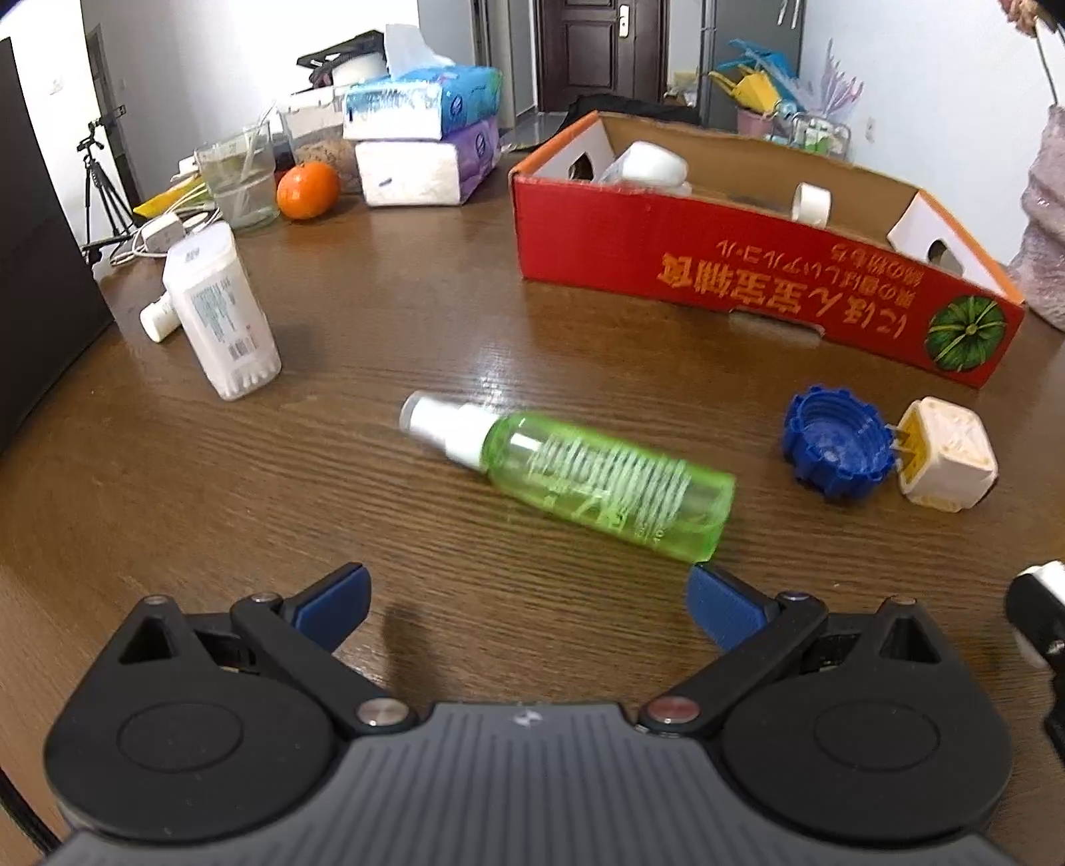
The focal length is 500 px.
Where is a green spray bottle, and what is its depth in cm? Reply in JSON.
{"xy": [586, 483], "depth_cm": 16.7}
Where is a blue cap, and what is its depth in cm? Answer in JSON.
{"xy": [836, 443], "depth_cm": 19.1}
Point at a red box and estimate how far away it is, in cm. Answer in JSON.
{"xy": [766, 267], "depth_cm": 24.1}
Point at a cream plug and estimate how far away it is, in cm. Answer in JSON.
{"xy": [949, 457], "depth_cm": 15.6}
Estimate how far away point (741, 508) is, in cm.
18.7
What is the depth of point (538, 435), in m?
0.178
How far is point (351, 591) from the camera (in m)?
0.120
